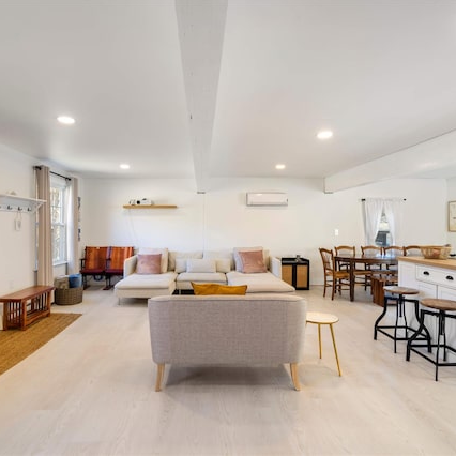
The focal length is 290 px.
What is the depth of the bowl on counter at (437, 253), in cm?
323.9
